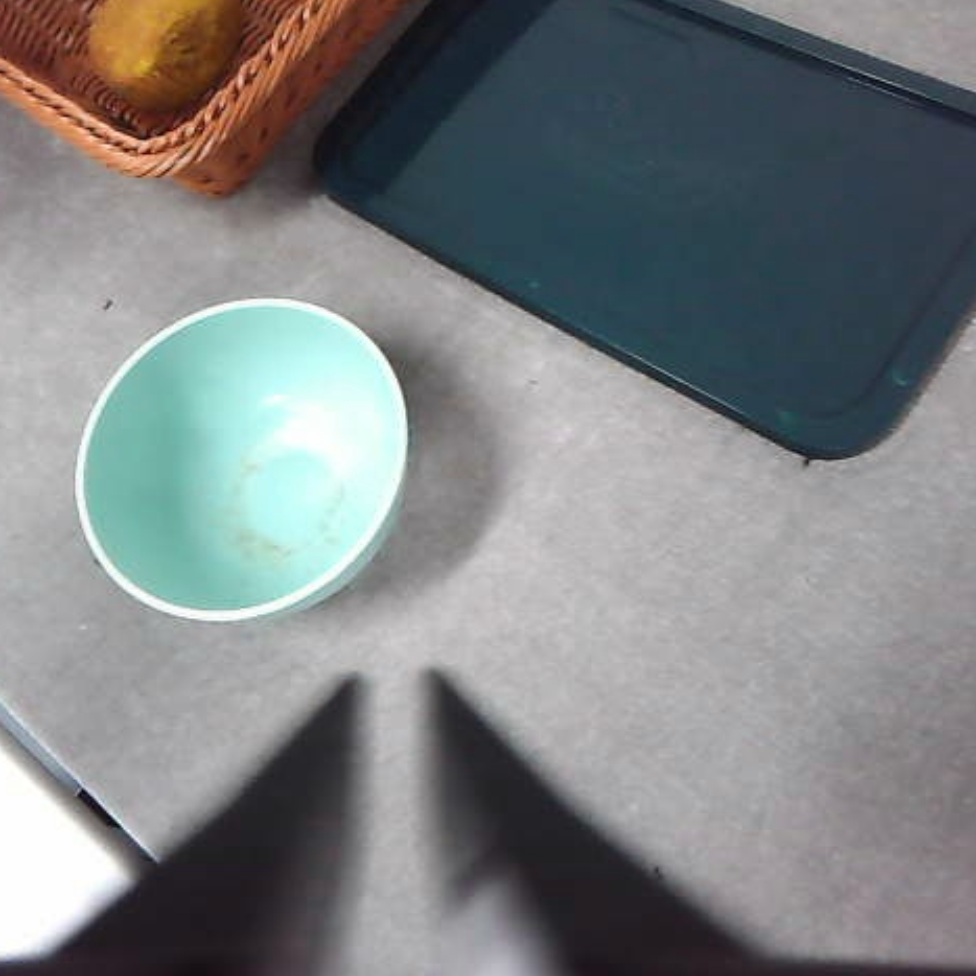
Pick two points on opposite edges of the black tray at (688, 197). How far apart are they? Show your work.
Actual size ≈ 27.3 cm
Edges: (415, 19), (973, 315)
Size in pixels = √((973 − 415)² + (315 − 19)²) = 632 px
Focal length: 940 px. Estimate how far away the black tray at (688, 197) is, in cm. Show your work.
Depth = focal length × actual size ÷ size in pixels = 940 × 27.3 ÷ 632 = 40.6 cm
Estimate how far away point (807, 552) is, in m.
0.326
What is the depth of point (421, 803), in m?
0.324
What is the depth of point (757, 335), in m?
0.355
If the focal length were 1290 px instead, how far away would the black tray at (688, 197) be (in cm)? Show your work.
Depth = focal length × actual size ÷ size in pixels = 1290 × 27.3 ÷ 632 = 55.7 cm
